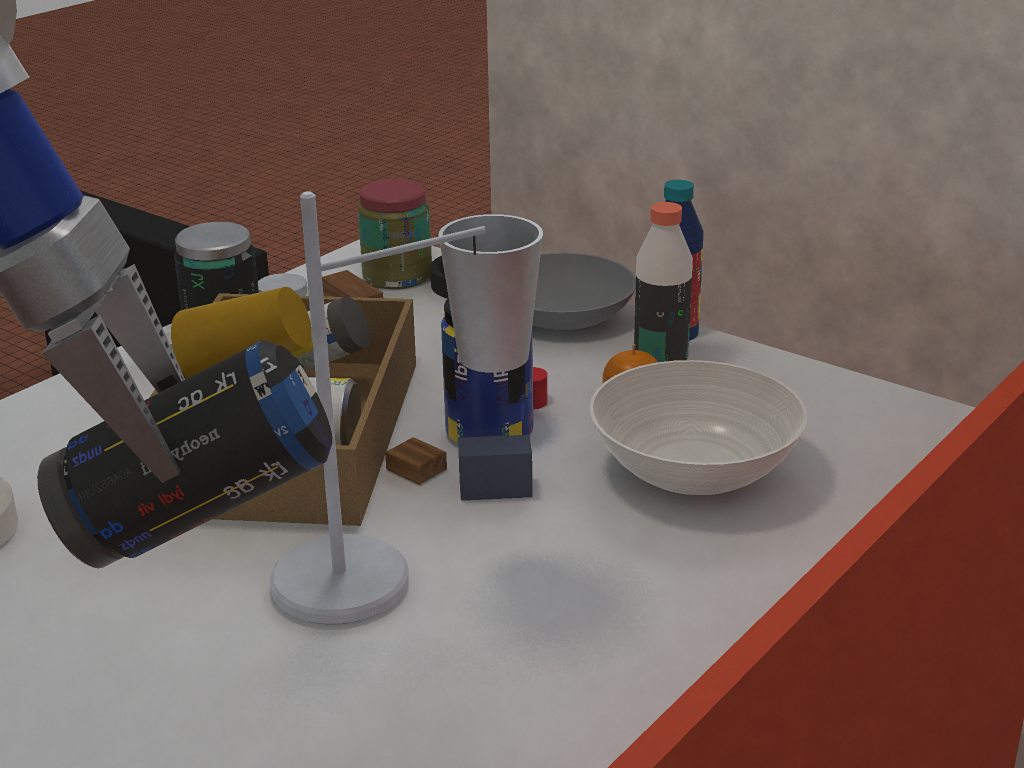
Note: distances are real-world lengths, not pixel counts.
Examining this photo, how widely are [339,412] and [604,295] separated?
44.1 cm

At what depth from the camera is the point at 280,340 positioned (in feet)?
4.29

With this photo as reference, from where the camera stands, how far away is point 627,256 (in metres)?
1.91

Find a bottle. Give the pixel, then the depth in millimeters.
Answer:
[663,287], 1422 millimeters

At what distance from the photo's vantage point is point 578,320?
153.1 centimetres

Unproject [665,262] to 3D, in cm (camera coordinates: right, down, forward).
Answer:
(14.8, -11.7, 141.3)

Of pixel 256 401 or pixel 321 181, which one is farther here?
pixel 321 181

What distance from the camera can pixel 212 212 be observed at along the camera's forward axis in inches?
159.97

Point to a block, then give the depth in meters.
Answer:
[495, 467], 1.263 meters

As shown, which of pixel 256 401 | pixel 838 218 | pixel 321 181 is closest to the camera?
pixel 256 401

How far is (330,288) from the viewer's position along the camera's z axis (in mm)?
1630

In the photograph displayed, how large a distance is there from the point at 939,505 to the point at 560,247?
96.9 cm

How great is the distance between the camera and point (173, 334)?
1326 millimetres

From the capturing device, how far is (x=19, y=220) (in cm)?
67.3

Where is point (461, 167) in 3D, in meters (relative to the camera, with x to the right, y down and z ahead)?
(-0.151, -0.646, 4.363)

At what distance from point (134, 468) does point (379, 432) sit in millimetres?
608

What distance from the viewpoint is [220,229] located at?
1.54 m

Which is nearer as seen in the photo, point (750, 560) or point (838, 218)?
point (750, 560)

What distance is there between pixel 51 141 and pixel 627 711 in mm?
4045
